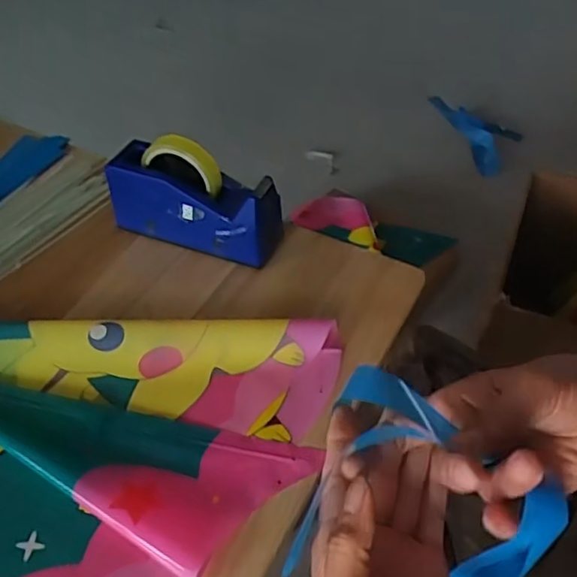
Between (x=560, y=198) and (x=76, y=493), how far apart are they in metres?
0.793

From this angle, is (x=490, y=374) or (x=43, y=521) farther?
(x=43, y=521)

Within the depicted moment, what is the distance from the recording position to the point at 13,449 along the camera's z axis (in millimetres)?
557

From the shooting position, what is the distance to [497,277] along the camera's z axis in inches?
47.99

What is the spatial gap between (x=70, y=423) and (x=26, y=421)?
0.041 metres

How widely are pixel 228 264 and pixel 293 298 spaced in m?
0.090

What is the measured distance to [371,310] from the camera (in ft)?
2.322

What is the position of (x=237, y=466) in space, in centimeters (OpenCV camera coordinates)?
(-4.7, 16.4, 55.6)

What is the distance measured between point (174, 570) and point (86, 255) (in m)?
0.401

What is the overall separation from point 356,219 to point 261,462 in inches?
39.99

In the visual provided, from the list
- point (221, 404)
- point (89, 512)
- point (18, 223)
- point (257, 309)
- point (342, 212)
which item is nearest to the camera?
point (89, 512)

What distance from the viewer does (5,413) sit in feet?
1.913

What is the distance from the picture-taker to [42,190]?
0.837 metres

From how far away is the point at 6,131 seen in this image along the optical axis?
978mm

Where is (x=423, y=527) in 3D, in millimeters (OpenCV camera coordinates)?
(78, 137, 347)

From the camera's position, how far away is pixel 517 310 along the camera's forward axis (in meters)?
0.779

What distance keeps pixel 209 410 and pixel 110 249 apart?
27.0 cm

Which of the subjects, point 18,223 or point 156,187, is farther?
point 18,223

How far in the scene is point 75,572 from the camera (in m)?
0.493

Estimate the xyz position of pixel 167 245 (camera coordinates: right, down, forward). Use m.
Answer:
(-0.150, -0.054, 0.750)

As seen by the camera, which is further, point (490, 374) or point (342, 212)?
point (342, 212)

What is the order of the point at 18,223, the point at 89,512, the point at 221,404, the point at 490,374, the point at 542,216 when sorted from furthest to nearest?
the point at 542,216, the point at 18,223, the point at 221,404, the point at 89,512, the point at 490,374

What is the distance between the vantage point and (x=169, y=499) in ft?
1.713
